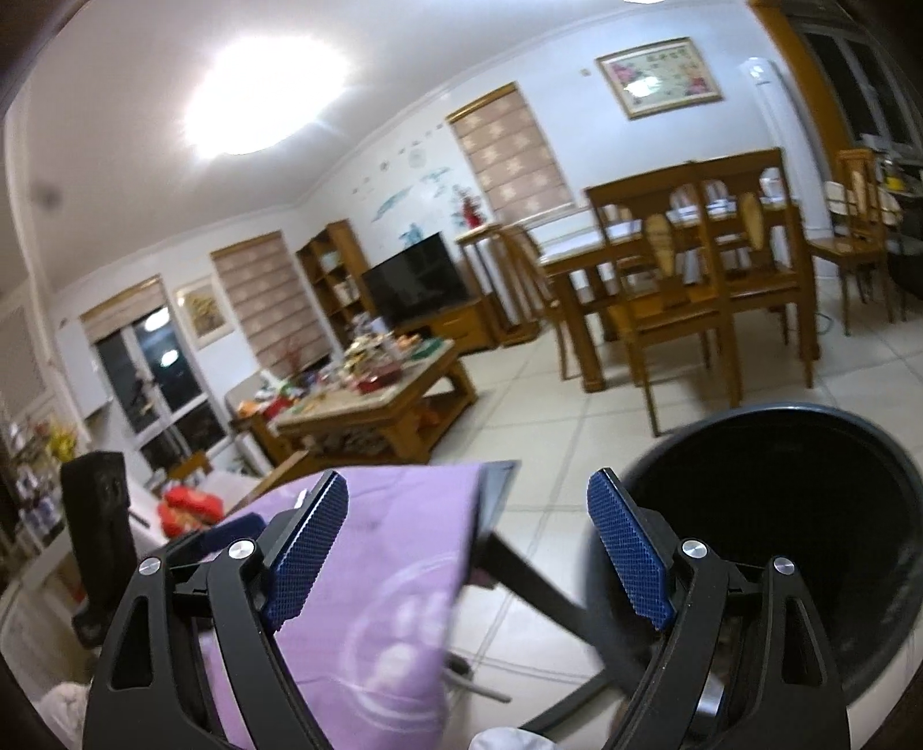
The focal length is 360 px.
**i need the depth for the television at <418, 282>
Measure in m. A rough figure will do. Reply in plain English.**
The estimated depth of the television at <418, 282> from the camera is 3.54 meters.

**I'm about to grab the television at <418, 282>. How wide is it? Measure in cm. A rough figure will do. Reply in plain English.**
The real-world width of the television at <418, 282> is close to 75 centimeters.

